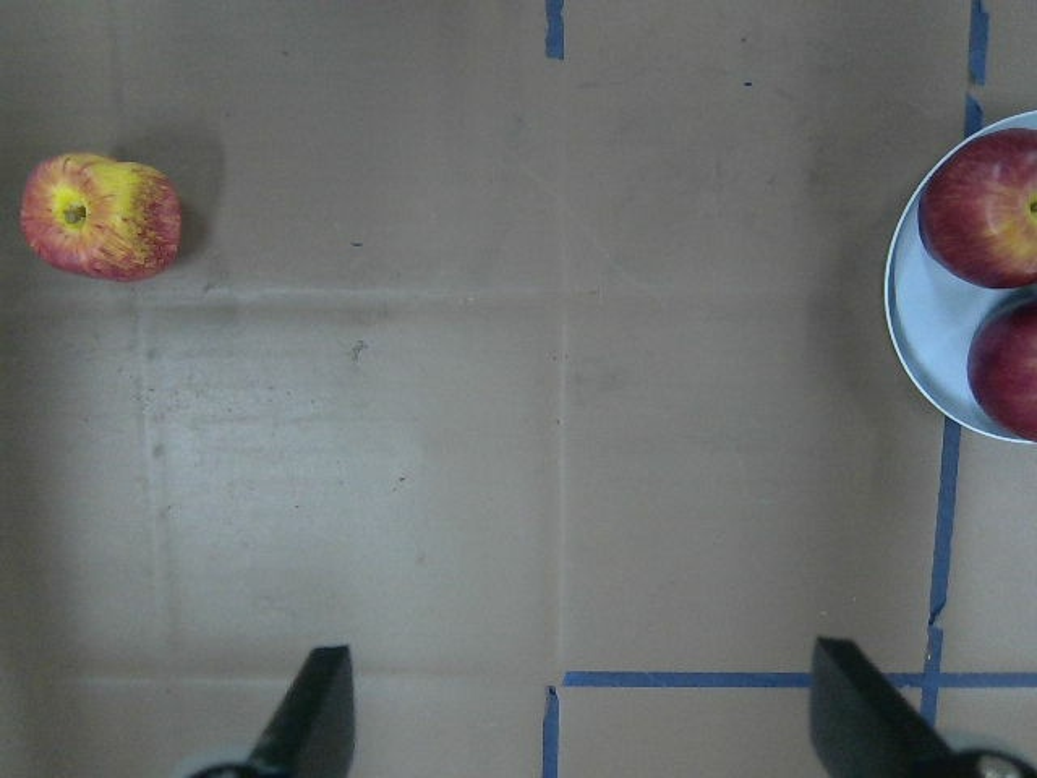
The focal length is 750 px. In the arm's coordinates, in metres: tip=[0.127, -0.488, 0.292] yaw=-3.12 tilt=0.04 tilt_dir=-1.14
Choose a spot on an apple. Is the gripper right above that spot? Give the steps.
Apple: pixel (99, 214)
Spot straight below the gripper: (553, 453)
Gap right in the picture ≈ -0.223 m
Gap up in the picture ≈ 0.137 m
Picture right, in the arm's axes = (cos(yaw), sin(yaw)) = (cos(-3.12), sin(-3.12)) = (-1.000, -0.022)
Picture up, in the arm's axes = (-sin(yaw), cos(yaw)) = (0.022, -1.000)
Move = gap right * picture right + gap up * picture up = -0.223 * (-1.000, -0.022) + 0.137 * (0.022, -1.000) = (0.226, -0.132) m
Goal = tip + move = (0.127, -0.488) + (0.226, -0.132) = (0.353, -0.620) m
Length of the move = sqrt(0.226^2 + (-0.132)^2) = 0.262 m
Lined up (within 0.02 m)? 0.262 >= 0.02, so no
